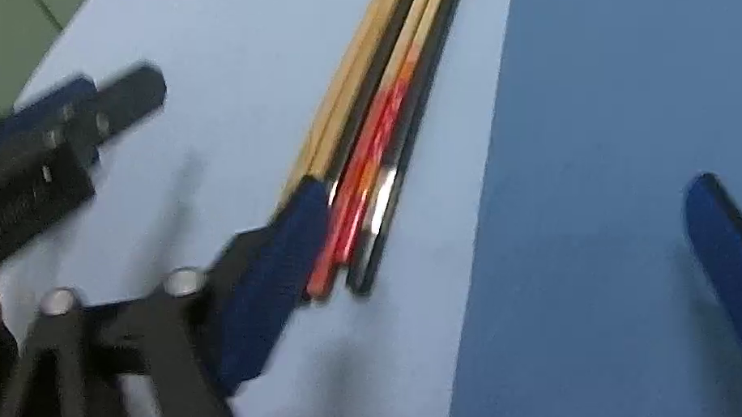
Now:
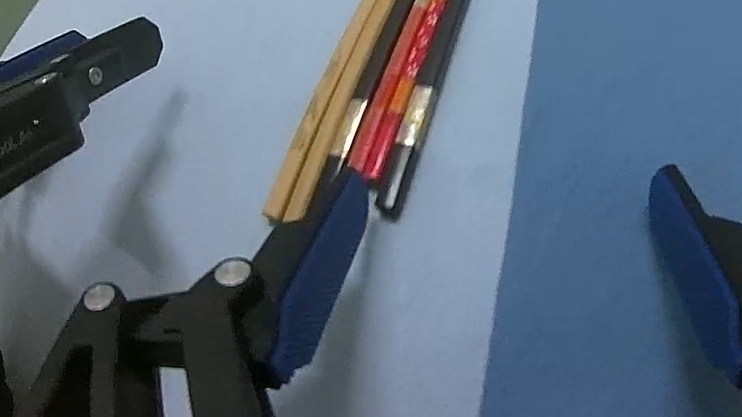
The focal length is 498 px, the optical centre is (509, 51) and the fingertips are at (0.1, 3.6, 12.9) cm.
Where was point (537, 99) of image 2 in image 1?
[497, 175]
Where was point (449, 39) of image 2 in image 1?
[414, 116]
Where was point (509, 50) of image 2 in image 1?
[470, 128]
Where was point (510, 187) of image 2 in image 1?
[469, 268]
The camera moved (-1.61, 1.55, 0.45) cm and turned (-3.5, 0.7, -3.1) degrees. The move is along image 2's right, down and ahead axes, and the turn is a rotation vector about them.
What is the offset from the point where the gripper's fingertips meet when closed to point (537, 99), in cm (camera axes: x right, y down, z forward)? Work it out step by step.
In image 1: (497, 175)
Lens distortion: small
Without the rotation = (497, 175) rotated by (3.5, -0.7, 3.1) degrees = (485, 142)
Parallax in x = 485 - 537 = -52 px
Pixels from centre = 485 - 509 = -24 px
Depth = (focal length · move right - pixels from centre · move ahead) / parallax = (498 · (-1.61) - (-24) · 0.45) / (-52) = (-801.78 - (-10.8)) / (-52) = -790.98 / (-52) = 15.2 cm
Right of the camera = (x - centre x) · depth / focal length = (537 - 509) · 15.2 / 498 = 0.9 cm
Down from the camera = (y - centre y) · depth / focal length = (99 - 51) · 15.2 / 498 = 1.5 cm
From the fingertips = (right, down, depth) - fingertips = (0.9, 1.5, 15.2) - (0.1, 3.6, 12.9) = (0.8, -2.1, 2.3) cm
Would the fingertips close on that exact spot? no
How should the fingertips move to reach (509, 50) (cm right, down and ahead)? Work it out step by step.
In image 1: (470, 128)
Lens distortion: small
Without the rotation = (470, 128) rotated by (3.5, -0.7, 3.1) degrees = (461, 95)
Parallax in x = 461 - 509 = -48 px
Pixels from centre = 461 - 509 = -48 px
Depth = (focal length · move right - pixels from centre · move ahead) / parallax = (498 · (-1.61) - (-48) · 0.45) / (-48) = (-801.78 - (-21.6)) / (-48) = -780.18 / (-48) = 16.3 cm
Right of the camera = (x - centre x) · depth / focal length = (509 - 509) · 16.3 / 498 = 0.0 cm
Down from the camera = (y - centre y) · depth / focal length = (50 - 51) · 16.3 / 498 = 0.0 cm
From the fingertips = (right, down, depth) - fingertips = (0.0, 0.0, 16.3) - (0.1, 3.6, 12.9) = (-0.1, -3.6, 3.4) cm
Would the fingertips close on that exact spot? no
